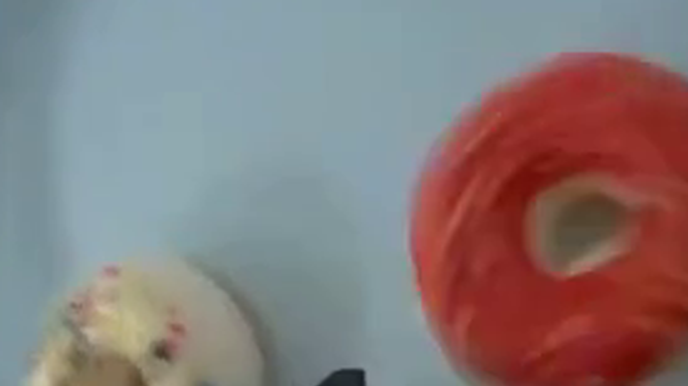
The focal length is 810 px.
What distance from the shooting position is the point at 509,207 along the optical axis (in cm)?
11.2

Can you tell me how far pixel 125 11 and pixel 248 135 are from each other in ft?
0.13

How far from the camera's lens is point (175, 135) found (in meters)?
0.17

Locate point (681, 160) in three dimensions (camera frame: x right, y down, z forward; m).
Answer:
(0.044, -0.004, 0.102)

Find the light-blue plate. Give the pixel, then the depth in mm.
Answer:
[350, 16], 153 mm

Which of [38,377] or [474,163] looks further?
[38,377]

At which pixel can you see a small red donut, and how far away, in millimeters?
(594, 222), 111 millimeters

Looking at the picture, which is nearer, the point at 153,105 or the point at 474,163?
the point at 474,163

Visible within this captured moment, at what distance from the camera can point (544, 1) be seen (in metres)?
0.13

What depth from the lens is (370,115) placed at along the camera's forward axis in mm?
149

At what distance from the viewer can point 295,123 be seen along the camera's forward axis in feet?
0.51

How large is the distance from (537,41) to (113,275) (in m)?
0.09

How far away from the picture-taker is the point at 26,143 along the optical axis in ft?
0.59

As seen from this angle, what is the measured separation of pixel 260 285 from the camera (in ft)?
0.51

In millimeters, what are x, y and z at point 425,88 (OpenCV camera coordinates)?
(15, -18, 144)

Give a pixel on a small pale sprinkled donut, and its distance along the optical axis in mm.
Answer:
(135, 384), 147 mm

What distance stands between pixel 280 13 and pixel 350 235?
46 millimetres

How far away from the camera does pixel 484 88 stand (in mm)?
138
